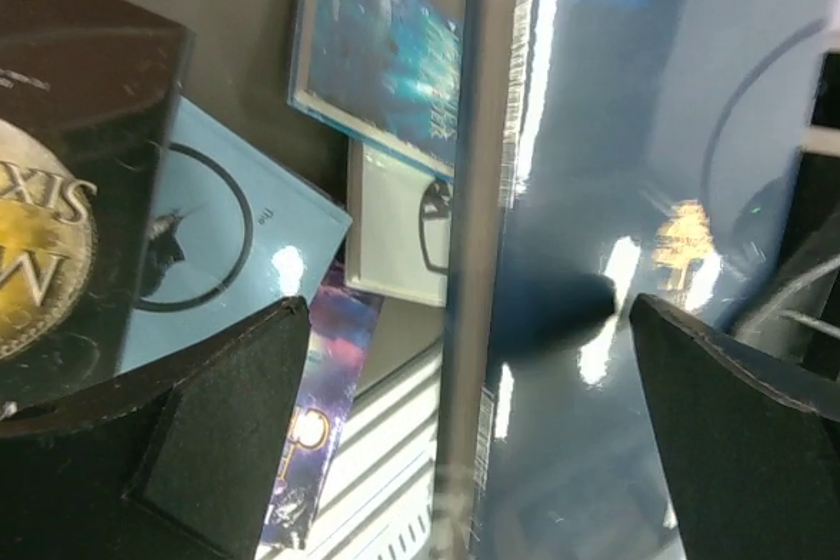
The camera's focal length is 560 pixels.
From the camera's perspective, if the gripper moves sideways to knock the light blue book at [246, 236] aside, is the gripper side farthest from the light blue book at [246, 236] its left or right? right
Cropping steadily from the right border, which object starts losing pixels first: the light blue book at [246, 236] or the black book at [90, 63]? the light blue book
Turn the image upside down: which of the light blue book at [246, 236] or the black book at [90, 63] would now appear higher? the light blue book
If you read the image row by row starting at the top edge, which of the black book at [90, 63] or the light blue book at [246, 236] comes up first? the black book
